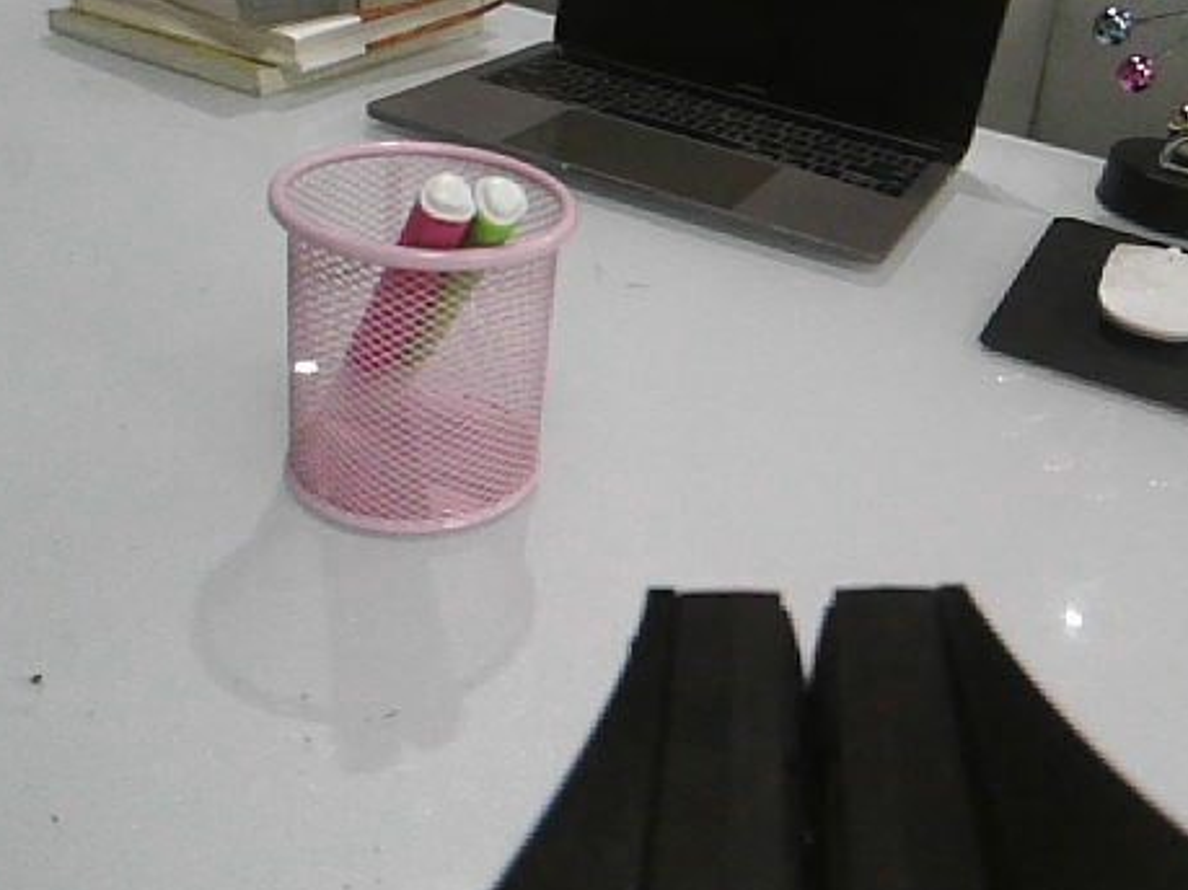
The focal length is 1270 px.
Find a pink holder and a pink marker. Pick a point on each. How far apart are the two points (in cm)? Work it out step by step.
Pink holder: pixel (418, 345), depth ~ 36.9 cm
Pink marker: pixel (441, 216), depth ~ 34.6 cm
Gap across the image ~ 3.8 cm
Depth gap = 36.9 - 34.6 = 2.3 cm
Distance = sqrt(gap across the image**2 + depth gap**2) = sqrt(3.8**2 + 2.3**2) = 4.4 cm
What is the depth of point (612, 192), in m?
0.68
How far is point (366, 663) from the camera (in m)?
0.35
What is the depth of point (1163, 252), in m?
0.66
